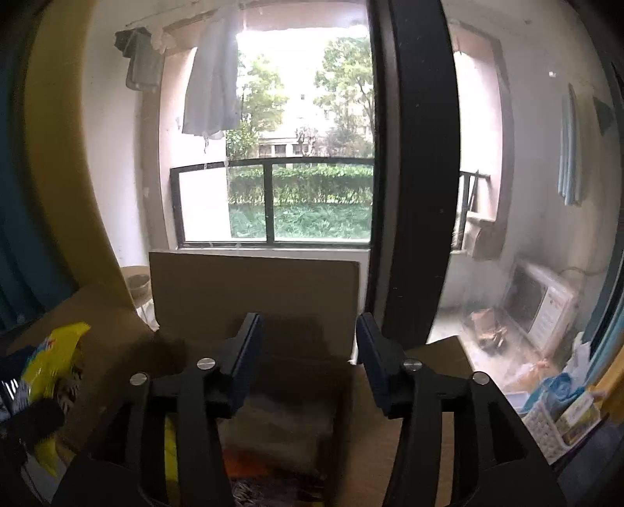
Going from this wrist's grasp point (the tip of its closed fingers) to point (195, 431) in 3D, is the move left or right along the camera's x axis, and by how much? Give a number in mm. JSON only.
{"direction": "left", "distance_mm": 31}

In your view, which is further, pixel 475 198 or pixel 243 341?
pixel 475 198

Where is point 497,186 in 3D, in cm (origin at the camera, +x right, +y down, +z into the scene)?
(141.9, -51.9, 134.8)

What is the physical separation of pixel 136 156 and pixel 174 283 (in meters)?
1.622

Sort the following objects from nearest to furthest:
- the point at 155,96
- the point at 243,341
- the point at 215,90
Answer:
the point at 243,341, the point at 215,90, the point at 155,96

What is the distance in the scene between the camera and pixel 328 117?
1.422m

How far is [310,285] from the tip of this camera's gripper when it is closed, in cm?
11.3

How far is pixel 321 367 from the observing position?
9.93 inches

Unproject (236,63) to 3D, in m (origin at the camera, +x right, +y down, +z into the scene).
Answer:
(-0.282, -0.745, 0.684)

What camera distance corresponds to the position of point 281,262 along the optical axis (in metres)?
0.245

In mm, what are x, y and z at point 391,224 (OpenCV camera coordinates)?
(76, -28, 211)

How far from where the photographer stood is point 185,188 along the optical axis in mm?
1618

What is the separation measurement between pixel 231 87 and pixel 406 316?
36.78 inches

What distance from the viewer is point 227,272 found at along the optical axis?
0.837ft

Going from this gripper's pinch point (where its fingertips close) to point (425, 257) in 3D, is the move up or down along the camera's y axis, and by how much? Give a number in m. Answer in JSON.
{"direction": "up", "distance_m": 0.035}

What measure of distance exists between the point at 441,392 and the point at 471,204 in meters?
2.037

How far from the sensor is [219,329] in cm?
26.6

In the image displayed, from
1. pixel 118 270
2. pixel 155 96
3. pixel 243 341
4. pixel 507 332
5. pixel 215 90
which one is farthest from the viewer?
pixel 507 332

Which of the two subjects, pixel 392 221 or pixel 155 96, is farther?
pixel 155 96

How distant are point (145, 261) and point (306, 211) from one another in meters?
1.282

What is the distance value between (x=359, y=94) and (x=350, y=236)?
3.371 feet

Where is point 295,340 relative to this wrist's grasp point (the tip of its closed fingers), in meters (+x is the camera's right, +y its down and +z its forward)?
(-0.016, 0.056, 0.124)

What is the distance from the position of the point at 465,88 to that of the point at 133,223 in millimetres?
2798

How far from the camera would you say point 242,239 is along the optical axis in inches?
69.44

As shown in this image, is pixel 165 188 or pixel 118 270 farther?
pixel 165 188

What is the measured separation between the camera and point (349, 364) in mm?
245

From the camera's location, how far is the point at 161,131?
1.296 m
